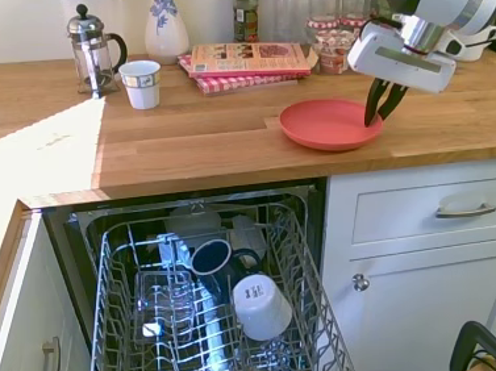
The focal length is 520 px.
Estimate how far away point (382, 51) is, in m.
0.897
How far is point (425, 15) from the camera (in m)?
0.766
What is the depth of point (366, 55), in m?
0.893
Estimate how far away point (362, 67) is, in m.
0.906
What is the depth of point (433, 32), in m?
0.861
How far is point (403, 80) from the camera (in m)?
0.940
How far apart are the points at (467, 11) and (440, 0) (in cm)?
4.6
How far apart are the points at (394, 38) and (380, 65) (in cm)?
4.8
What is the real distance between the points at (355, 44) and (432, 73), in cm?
15.4
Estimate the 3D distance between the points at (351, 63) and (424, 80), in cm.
14.7
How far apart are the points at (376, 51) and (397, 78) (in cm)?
6.9
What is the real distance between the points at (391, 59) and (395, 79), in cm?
4.0
